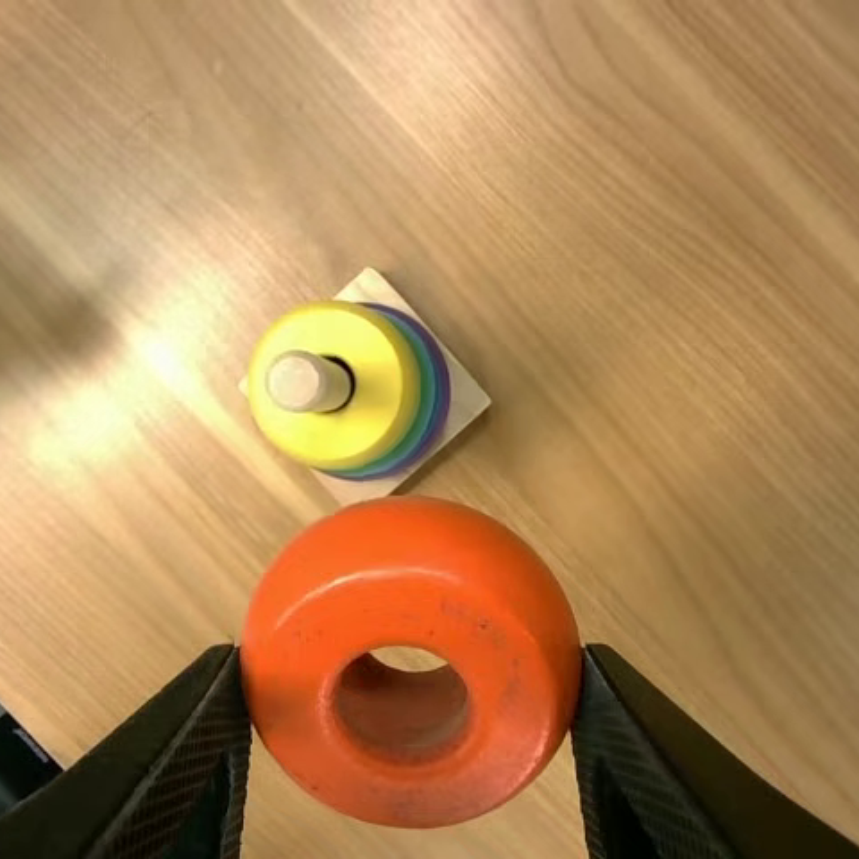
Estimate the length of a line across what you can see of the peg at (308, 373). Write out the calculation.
Physical span ≈ 1.3 cm
Endpoints: (308, 353), (308, 412)
Span in pixels = 412 − 353 = 59 px
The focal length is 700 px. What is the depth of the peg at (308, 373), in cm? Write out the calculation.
Distance from the camera = focal length × physical span ÷ span in pixels = 700 × 1.3 ÷ 59 = 15.4 cm
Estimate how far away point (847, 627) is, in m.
0.339
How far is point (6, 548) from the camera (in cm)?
34.5
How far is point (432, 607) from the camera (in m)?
0.079
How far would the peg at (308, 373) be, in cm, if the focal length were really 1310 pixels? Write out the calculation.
Distance from the camera = focal length × physical span ÷ span in pixels = 1310 × 1.3 ÷ 59 = 28.9 cm
